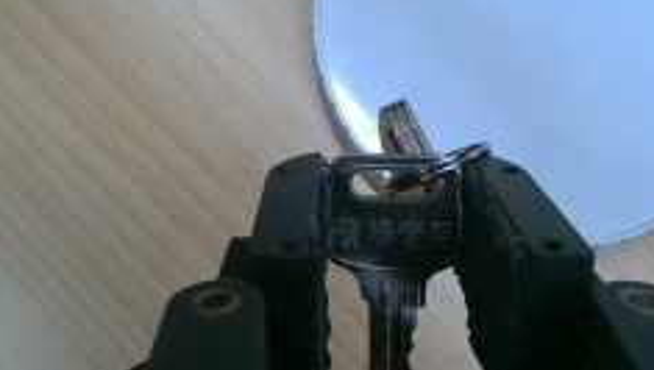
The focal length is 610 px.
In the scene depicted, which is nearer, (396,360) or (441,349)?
(396,360)

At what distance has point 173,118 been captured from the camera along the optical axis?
22.7 cm

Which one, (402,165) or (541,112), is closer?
(402,165)

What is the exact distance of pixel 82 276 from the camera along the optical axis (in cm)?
21.8

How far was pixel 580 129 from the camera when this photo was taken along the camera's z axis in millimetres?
215

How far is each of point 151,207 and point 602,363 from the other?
0.595ft

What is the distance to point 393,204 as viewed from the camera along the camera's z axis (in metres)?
0.101

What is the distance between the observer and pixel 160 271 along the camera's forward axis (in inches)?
8.59

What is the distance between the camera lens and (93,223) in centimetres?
22.1

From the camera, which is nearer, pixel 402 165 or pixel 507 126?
pixel 402 165

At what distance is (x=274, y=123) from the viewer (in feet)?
0.743

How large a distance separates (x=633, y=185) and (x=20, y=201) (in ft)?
0.722

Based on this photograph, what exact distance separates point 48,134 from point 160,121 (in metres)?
0.042

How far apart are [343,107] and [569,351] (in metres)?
0.147

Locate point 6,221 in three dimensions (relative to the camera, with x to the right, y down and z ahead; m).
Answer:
(-0.116, 0.013, 0.222)

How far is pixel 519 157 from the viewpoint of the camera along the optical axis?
21.3 centimetres

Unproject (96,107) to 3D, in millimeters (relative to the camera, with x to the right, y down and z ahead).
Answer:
(-86, -29, 228)

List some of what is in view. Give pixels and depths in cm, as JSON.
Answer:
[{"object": "key", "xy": [391, 293], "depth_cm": 10.0}]
